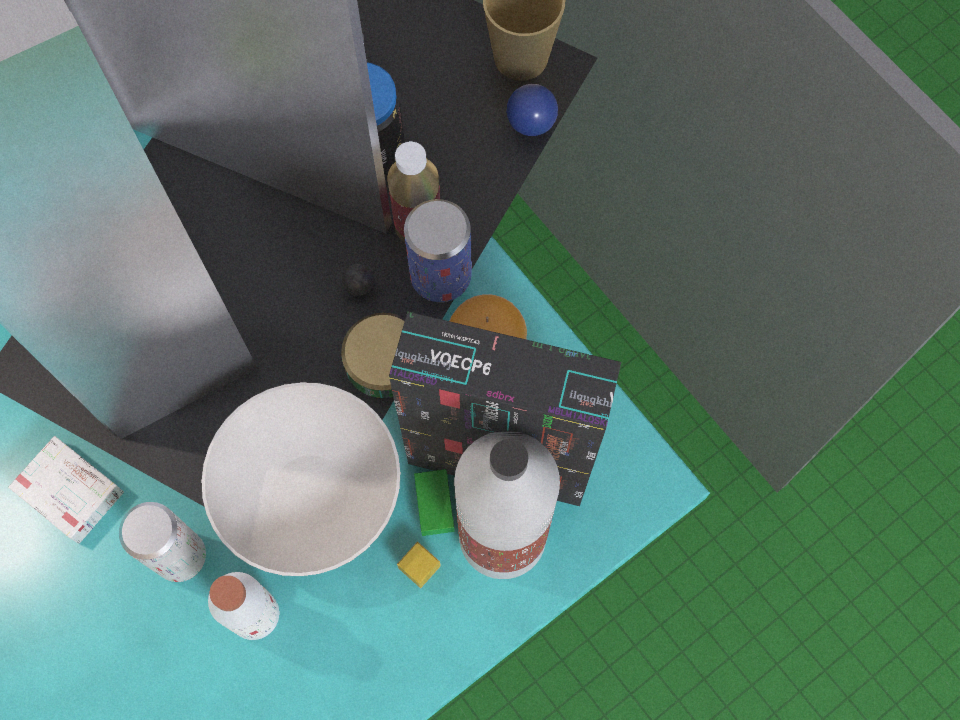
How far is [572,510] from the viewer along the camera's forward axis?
1.283m

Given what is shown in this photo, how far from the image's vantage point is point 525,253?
2.304 meters

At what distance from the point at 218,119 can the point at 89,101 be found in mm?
494

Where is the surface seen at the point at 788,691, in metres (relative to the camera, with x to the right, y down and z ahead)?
(0.500, 0.538, 2.052)

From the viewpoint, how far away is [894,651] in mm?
2072

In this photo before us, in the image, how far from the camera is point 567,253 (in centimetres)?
230.4

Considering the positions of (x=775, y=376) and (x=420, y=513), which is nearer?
(x=420, y=513)

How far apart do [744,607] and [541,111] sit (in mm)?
1059

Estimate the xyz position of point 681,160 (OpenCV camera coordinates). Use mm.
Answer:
(268, -265, 1680)

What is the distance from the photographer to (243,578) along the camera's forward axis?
1148 mm

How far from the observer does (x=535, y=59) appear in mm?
1398

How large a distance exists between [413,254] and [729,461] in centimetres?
108.2

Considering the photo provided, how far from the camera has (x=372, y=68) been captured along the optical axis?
131.0 centimetres

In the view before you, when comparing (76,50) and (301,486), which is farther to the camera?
(301,486)

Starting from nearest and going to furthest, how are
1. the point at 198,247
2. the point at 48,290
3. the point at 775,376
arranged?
the point at 48,290
the point at 198,247
the point at 775,376

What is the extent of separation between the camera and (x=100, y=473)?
1.266 metres

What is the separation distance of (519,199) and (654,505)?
3.771 ft
